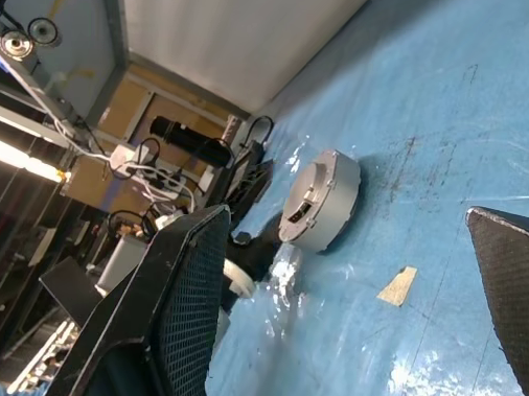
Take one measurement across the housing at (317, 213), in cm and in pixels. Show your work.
True size ≈ 8.6 cm
Edge pixels: (305, 250), (338, 152)
Apparent size = sqrt((338 - 305)^2 + (250 - 152)^2) = 103 px
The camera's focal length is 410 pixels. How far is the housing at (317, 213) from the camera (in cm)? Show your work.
Distance = focal length * true size / apparent size = 410 * 8.6 / 103 = 34.2 cm
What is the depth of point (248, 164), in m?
0.762
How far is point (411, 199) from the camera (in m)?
0.268
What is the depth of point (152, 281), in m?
0.068
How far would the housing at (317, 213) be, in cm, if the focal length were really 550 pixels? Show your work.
Distance = focal length * true size / apparent size = 550 * 8.6 / 103 = 45.9 cm
